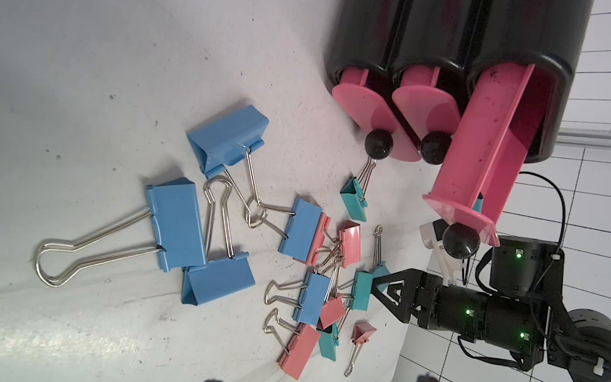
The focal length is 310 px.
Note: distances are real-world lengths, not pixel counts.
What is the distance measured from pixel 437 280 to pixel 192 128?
0.33 meters

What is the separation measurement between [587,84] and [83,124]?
34.47 inches

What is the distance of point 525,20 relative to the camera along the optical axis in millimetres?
203

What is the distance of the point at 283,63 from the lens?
25.1 cm

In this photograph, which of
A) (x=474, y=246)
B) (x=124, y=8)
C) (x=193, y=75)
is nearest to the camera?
(x=124, y=8)

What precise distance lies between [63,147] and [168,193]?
0.05m

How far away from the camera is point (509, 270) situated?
325mm

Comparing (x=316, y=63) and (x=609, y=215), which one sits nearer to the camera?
(x=316, y=63)

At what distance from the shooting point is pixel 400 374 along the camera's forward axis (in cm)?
76.3

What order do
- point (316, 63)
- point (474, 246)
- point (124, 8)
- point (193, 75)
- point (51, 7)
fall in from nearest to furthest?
point (51, 7)
point (124, 8)
point (193, 75)
point (474, 246)
point (316, 63)

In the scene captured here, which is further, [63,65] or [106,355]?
[106,355]

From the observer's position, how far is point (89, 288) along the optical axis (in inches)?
6.41

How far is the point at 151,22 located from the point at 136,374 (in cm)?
19.6

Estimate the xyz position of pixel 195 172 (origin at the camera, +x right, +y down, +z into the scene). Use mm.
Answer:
(-72, -11, 204)

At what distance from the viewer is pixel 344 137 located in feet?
1.14

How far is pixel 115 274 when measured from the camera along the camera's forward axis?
17.3 cm

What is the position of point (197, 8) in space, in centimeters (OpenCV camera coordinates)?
(-6.2, -9.8, 18.8)

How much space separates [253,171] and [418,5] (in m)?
0.17

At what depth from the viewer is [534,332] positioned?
0.31 m

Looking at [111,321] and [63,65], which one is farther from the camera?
[111,321]

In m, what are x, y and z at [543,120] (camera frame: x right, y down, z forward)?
(0.198, -0.054, 0.258)

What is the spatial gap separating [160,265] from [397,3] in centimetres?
26.0

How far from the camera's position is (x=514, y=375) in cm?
64.9
